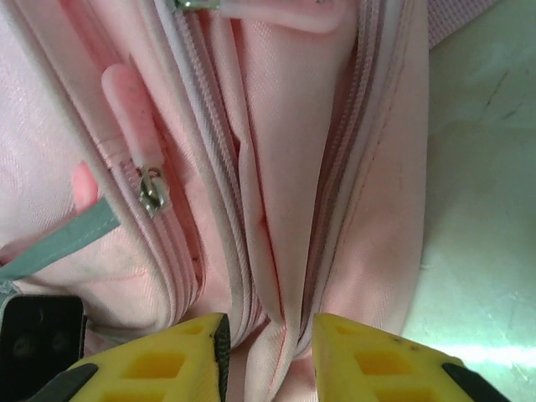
Project the fingertip-to-student bag at (289, 210) vector onto the approach axis: how long is it? -> Around 0.9 inches.
What horizontal-and-vertical displacement aligns the gripper with the student bag at (289, 210)? -> Right 0.2 inches, up 1.0 inches.
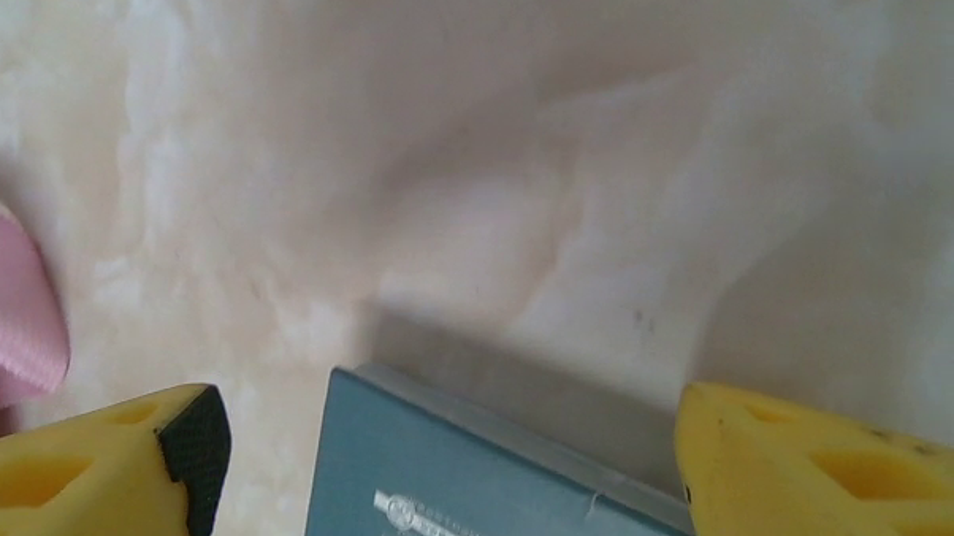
What horizontal-and-vertical displacement aligns the gripper with the teal book at (463, 497)? -> Right 0.1 inches, down 0.8 inches.
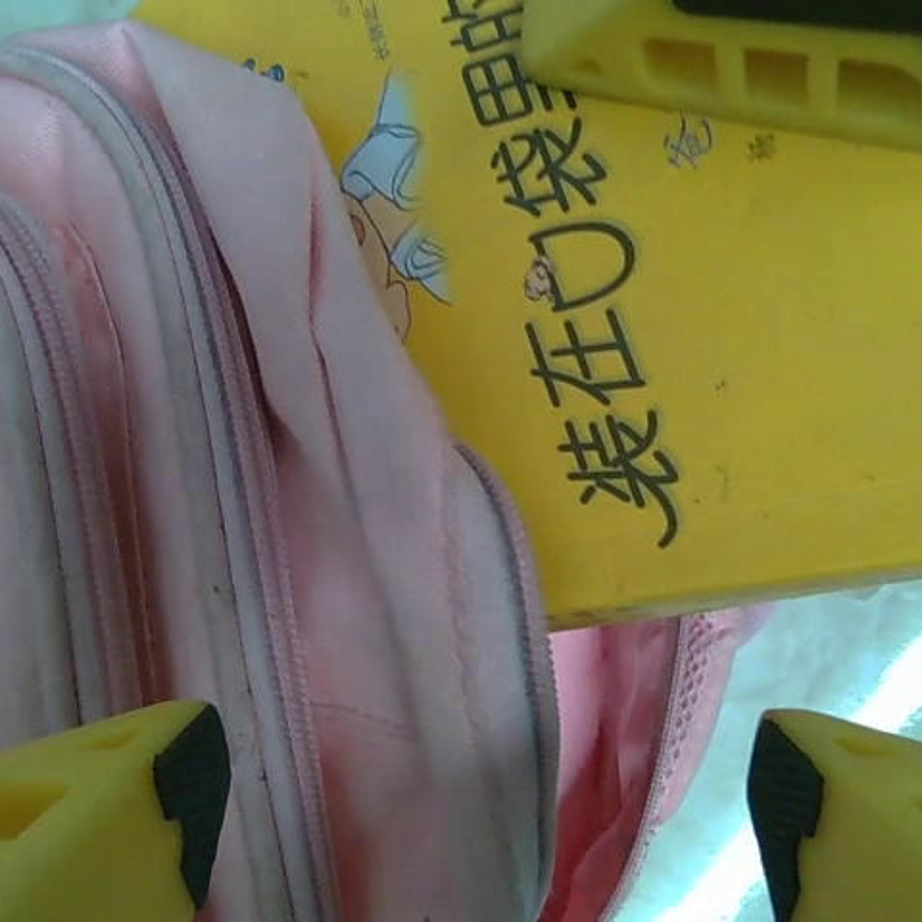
What horizontal-and-vertical displacement aligns the gripper with the zipper at (258, 636)? -> Left 1.3 inches, up 0.2 inches.
